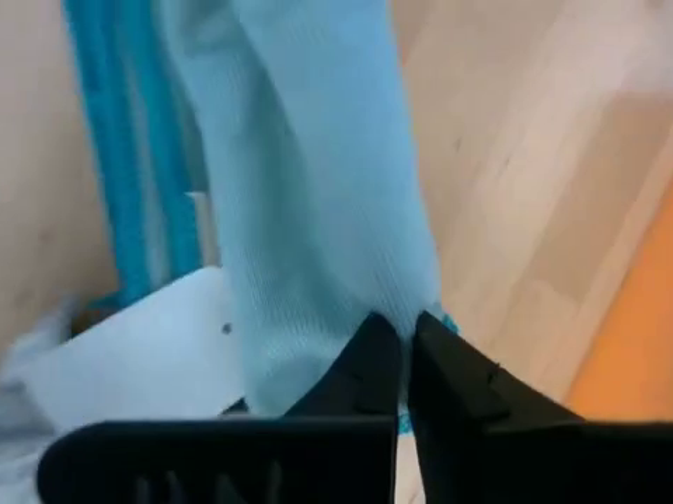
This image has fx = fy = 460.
(1) From the camera, how far is pixel (300, 108)?
A: 2.6 in B: 4.0 in C: 1.0 in D: 1.6 in
Solution: B
(2) How far away does pixel (567, 287) sit from the point where this was shot?
A: 8.1 in B: 5.3 in
Solution: A
(3) the depth at pixel (39, 212)?
A: 4.6 in B: 2.6 in
Solution: A
